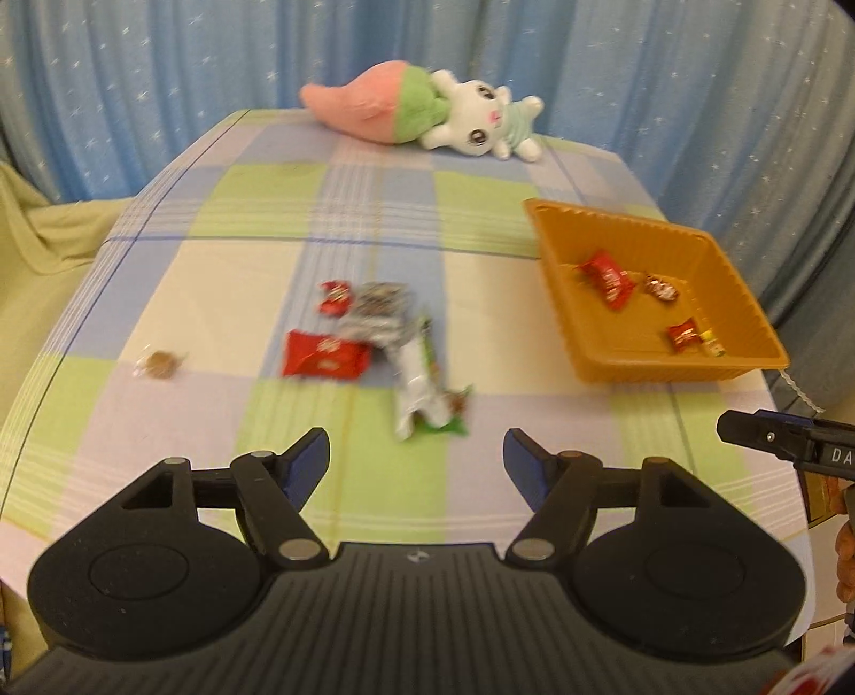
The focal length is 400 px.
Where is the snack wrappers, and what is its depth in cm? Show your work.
Location: (325, 354)
Endpoints: (324, 377), (330, 335)
Apparent span = √((330 - 324)² + (377 - 335)²) = 42 px
Real span ≈ 3.3 cm
Depth = focal length · real span / apparent span = 400 · 3.3 / 42 = 31.4 cm
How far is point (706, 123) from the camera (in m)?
0.67
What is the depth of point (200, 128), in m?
0.75
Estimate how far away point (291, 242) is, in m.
0.41
